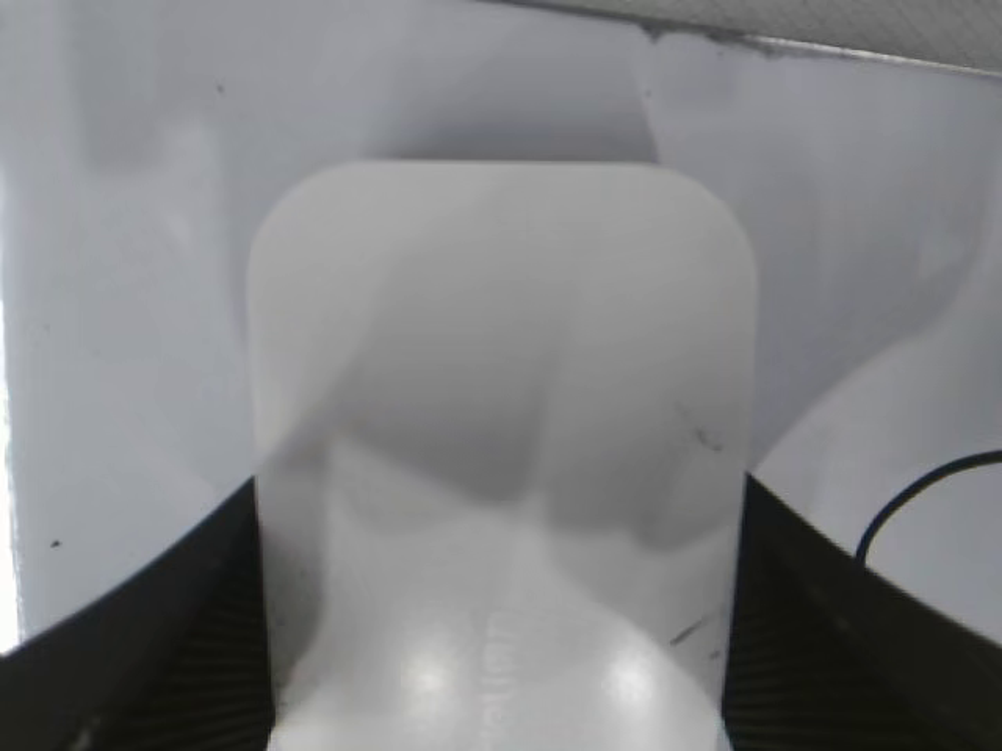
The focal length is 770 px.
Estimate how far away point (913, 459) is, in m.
0.127
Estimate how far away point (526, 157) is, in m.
0.110
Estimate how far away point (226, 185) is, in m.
0.110
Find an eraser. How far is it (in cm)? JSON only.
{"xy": [501, 393], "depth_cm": 9.2}
